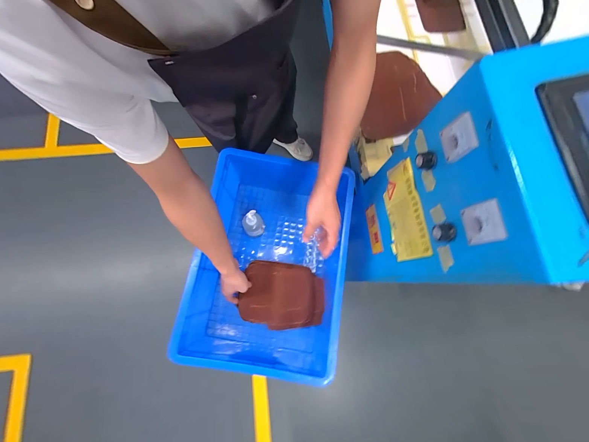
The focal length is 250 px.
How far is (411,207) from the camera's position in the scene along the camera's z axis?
42.7cm

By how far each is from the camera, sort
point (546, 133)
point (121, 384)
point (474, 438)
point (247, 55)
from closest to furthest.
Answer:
point (546, 133), point (247, 55), point (474, 438), point (121, 384)

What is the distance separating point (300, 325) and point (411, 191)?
1.541 ft

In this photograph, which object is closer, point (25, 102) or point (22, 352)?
point (22, 352)

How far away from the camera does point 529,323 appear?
4.295 ft

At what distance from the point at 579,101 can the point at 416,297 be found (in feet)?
4.875

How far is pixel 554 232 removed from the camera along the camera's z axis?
0.229 metres

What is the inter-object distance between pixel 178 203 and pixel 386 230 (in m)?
0.407

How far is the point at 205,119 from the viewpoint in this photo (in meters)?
0.597

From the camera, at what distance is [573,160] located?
0.775 feet

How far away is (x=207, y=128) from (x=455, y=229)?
0.571m

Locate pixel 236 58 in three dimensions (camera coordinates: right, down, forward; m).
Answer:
(-0.083, -0.230, 0.356)

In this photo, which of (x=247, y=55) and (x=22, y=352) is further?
(x=22, y=352)

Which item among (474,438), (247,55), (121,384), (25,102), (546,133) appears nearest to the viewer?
(546,133)

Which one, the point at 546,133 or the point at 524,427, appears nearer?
the point at 546,133

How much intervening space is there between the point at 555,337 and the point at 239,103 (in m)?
1.820

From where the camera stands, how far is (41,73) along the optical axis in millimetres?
213

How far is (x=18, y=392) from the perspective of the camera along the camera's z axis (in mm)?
1011

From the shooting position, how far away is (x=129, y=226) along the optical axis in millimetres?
1261

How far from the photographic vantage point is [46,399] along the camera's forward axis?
3.521 feet

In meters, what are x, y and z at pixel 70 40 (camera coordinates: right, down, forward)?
(-0.186, -0.149, 0.208)

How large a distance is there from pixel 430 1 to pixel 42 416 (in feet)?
6.667

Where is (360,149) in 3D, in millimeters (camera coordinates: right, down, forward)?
(163, -177, 629)
